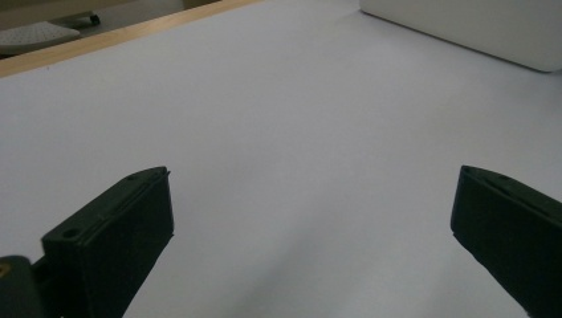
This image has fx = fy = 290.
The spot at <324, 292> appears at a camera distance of 15 cm.
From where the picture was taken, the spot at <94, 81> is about 28 cm away.
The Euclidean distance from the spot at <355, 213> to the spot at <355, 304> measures 6 cm.
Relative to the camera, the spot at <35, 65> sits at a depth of 33 cm.
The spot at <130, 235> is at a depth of 7 cm.
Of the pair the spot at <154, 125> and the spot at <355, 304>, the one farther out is the spot at <154, 125>.
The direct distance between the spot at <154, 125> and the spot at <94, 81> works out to 10 cm.
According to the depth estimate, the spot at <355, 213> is 19 cm from the camera.
